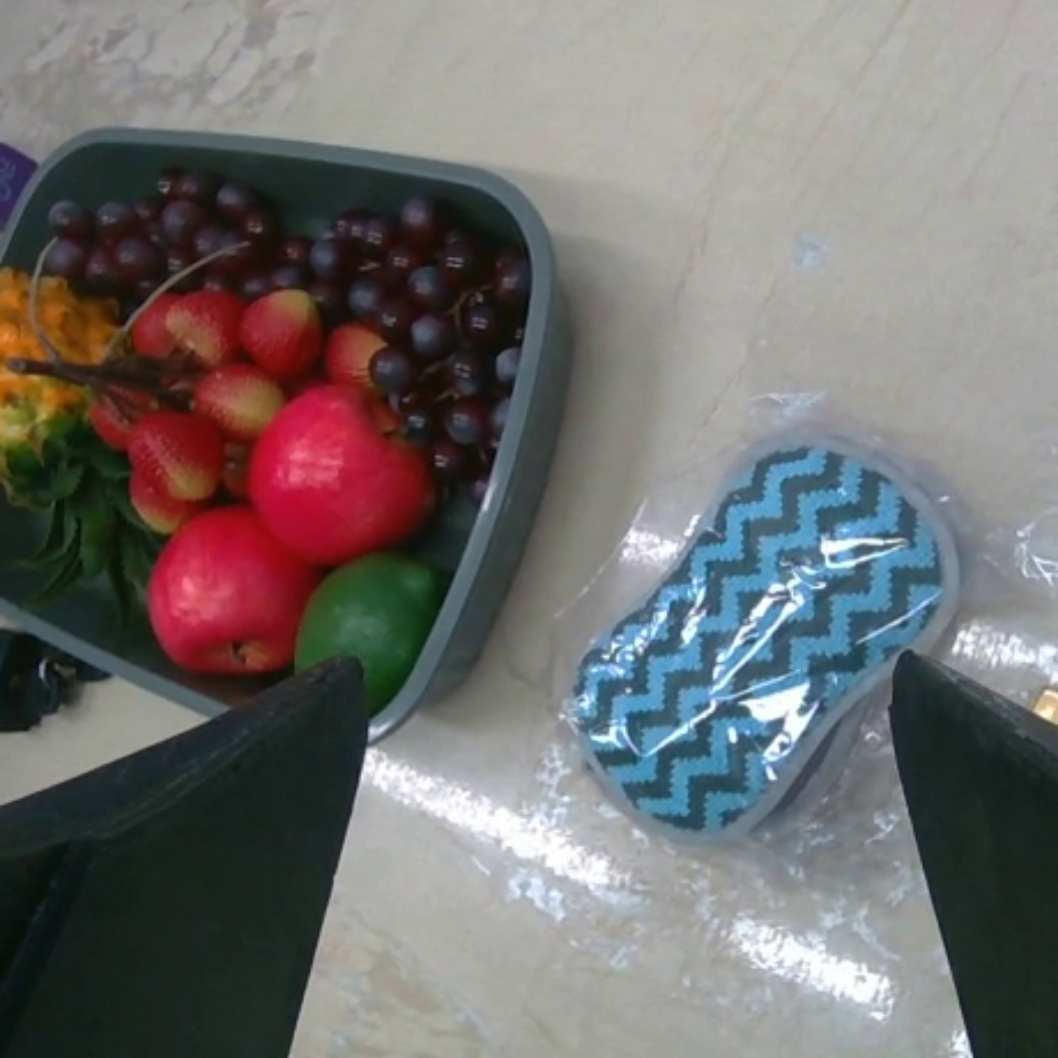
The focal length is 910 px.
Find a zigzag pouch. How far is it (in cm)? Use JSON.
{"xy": [817, 569], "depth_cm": 30.4}
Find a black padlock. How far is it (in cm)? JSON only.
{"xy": [10, 679], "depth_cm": 49.5}
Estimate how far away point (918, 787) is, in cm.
13.3
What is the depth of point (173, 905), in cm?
8.7
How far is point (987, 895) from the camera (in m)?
0.108
